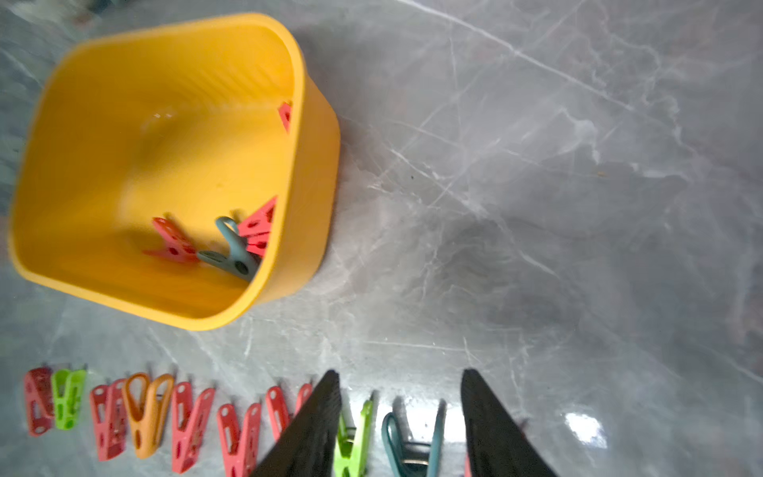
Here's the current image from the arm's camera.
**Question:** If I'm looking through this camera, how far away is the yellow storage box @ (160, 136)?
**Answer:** The yellow storage box @ (160, 136) is at a depth of 0.250 metres.

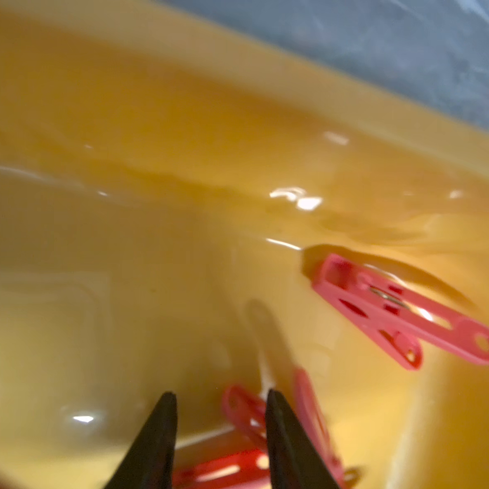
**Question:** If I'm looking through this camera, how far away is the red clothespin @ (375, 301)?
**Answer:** The red clothespin @ (375, 301) is at a depth of 0.093 metres.

